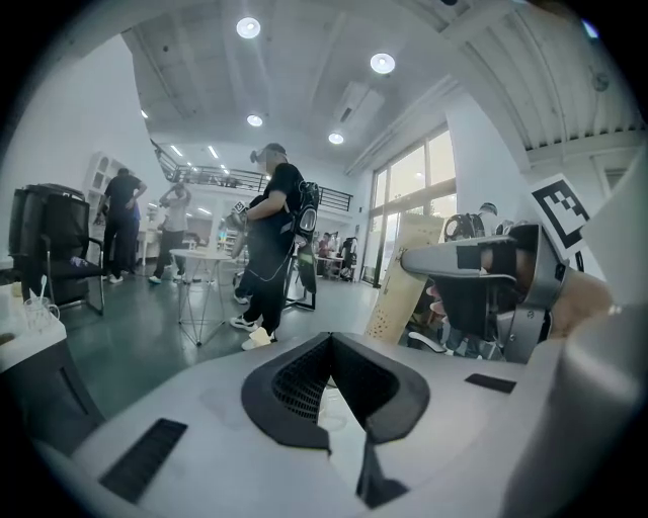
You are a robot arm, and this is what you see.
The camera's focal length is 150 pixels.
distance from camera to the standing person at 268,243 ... 0.94 meters
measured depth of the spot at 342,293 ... 3.33 meters
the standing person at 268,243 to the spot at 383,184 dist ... 5.21 meters
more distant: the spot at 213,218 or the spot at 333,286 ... the spot at 213,218
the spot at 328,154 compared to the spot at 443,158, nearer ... the spot at 443,158
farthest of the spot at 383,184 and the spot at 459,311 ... the spot at 383,184
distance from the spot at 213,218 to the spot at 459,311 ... 6.49 meters
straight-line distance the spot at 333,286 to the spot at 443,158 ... 4.12 meters
